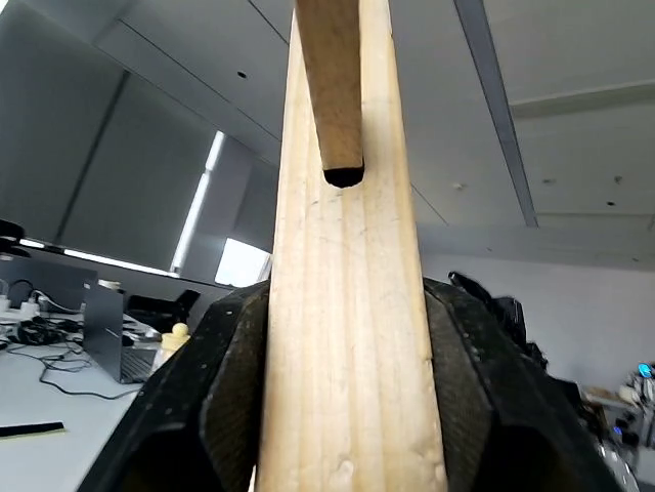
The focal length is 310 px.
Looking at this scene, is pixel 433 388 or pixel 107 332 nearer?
pixel 433 388

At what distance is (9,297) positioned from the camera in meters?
1.114

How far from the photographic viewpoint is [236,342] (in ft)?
0.201

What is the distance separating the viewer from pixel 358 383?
0.070 metres

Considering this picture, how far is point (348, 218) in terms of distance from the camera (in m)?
0.084

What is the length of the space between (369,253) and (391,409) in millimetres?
37

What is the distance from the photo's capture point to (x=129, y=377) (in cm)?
84.7

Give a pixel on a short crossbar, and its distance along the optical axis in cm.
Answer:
[333,83], 6.7 cm

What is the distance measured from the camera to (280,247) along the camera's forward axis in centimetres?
8.4

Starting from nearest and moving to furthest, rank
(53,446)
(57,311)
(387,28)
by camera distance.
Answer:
(387,28)
(53,446)
(57,311)

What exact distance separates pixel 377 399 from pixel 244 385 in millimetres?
29

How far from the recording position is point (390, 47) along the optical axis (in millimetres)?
111

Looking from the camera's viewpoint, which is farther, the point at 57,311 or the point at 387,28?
the point at 57,311

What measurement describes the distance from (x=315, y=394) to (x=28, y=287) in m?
1.613

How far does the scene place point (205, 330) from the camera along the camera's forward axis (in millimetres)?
63

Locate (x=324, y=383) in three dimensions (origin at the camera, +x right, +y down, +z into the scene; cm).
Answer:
(-0.3, 2.7, 7.0)

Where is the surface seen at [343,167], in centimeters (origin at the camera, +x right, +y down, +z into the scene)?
(0.1, -2.7, 8.5)

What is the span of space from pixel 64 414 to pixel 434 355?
82.2cm
